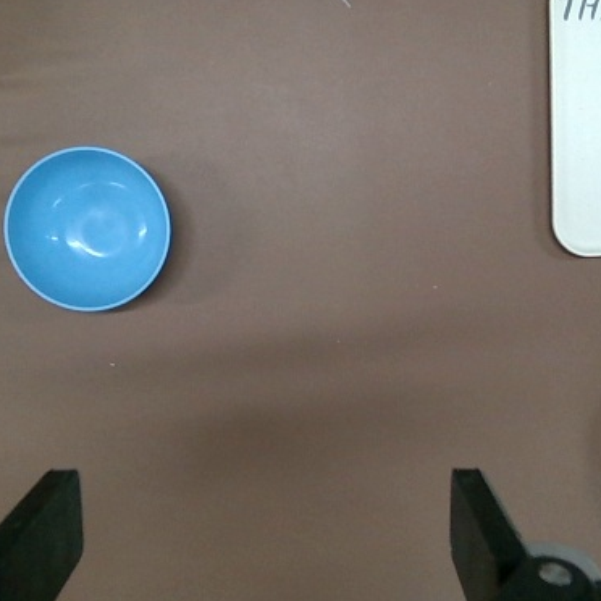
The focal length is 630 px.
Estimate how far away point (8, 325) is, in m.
0.56
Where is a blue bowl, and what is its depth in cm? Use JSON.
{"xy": [84, 215], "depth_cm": 54.4}
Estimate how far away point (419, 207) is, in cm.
56.9
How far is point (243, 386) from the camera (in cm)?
57.0
